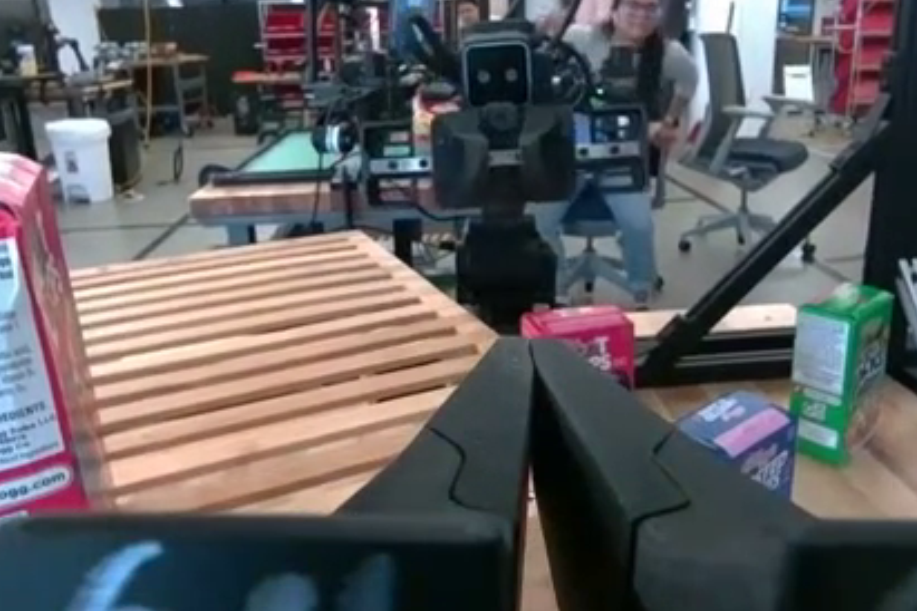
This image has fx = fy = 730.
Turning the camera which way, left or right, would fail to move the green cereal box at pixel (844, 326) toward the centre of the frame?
Left
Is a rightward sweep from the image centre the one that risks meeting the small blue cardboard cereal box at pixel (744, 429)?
Yes
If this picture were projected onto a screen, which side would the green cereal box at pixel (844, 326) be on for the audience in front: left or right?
Right
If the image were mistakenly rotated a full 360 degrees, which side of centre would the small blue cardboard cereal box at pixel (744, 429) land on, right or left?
Right
